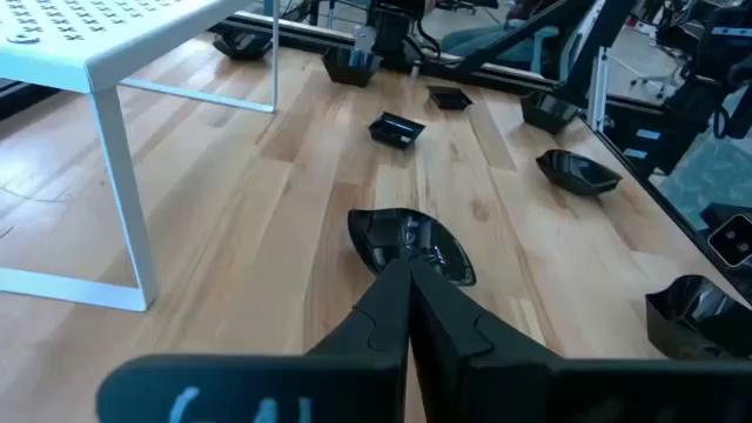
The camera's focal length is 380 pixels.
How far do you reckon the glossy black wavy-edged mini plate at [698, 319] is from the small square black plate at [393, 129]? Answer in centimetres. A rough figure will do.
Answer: Approx. 35 cm.
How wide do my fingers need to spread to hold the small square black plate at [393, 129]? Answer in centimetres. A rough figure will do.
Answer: Approx. 6 cm.
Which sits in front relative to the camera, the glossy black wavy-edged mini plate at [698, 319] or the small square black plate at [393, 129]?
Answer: The glossy black wavy-edged mini plate.
